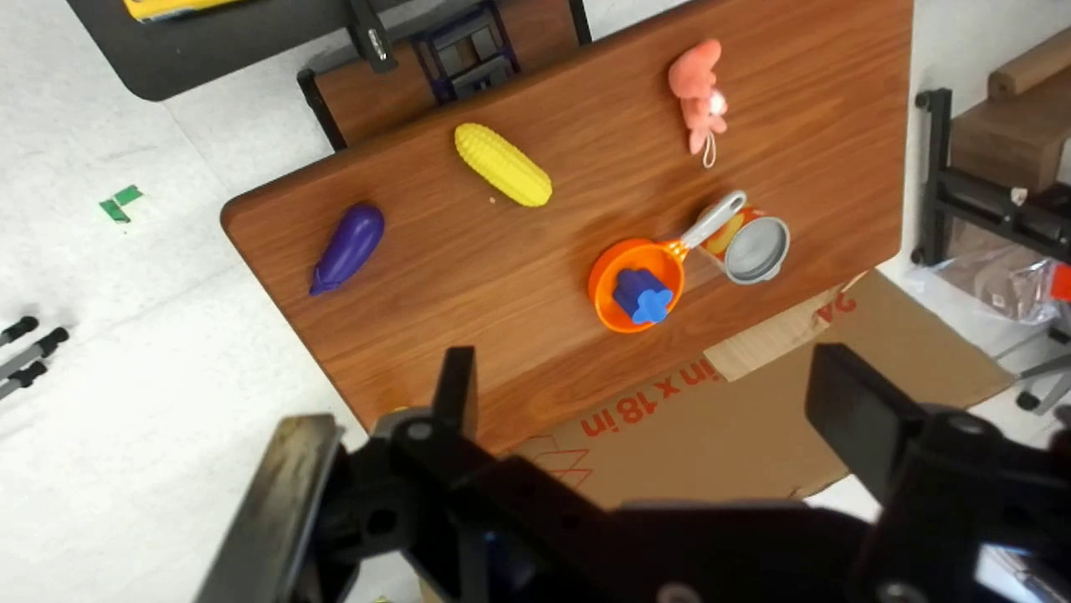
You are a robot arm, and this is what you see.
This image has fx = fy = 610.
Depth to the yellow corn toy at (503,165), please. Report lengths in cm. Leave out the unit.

45.0

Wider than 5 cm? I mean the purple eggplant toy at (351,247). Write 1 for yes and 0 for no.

0

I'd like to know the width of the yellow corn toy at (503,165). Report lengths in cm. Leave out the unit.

3.3

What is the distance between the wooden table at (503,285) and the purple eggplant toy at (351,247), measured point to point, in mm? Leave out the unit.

139

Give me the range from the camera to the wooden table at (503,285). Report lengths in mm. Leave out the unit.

545

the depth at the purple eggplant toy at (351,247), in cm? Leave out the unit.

46.5

